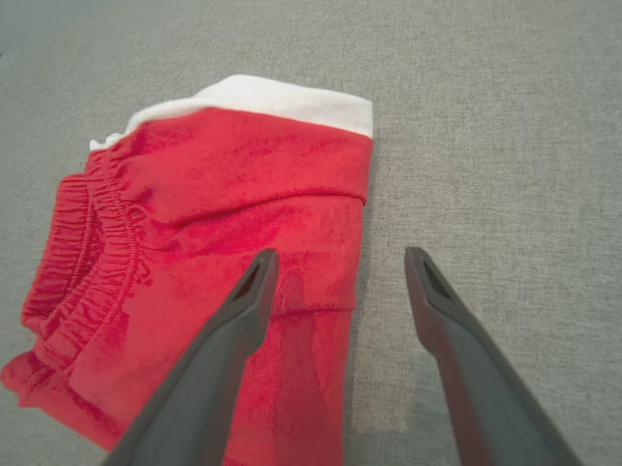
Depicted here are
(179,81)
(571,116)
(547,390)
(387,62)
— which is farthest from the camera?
(179,81)

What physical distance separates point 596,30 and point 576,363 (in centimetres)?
16.9

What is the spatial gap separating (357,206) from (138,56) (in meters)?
0.227

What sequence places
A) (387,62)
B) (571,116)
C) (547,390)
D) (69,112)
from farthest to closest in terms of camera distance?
(69,112) > (387,62) > (571,116) > (547,390)

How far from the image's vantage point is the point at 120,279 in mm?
158

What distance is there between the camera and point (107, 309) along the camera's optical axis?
6.15 inches

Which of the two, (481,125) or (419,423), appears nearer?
(419,423)

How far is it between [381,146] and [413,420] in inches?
4.87

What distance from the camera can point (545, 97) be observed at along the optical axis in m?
0.146

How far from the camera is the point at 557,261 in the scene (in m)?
0.124

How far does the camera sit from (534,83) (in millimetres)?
150

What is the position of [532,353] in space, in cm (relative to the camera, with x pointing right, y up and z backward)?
(8.7, -4.7, -11.8)

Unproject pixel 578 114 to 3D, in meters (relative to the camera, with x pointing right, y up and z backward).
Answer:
(0.126, 0.056, -0.139)

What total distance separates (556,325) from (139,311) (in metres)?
0.178

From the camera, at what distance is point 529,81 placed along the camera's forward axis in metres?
0.150

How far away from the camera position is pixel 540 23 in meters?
0.161

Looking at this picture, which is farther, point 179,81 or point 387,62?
point 179,81

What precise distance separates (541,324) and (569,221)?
0.151ft

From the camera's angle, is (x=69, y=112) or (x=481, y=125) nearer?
(x=481, y=125)

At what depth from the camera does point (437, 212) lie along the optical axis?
14.2 cm

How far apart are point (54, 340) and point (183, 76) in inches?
7.01

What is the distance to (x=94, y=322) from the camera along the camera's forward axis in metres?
0.156

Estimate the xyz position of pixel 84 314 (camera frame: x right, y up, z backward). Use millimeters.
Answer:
(-110, -40, -158)
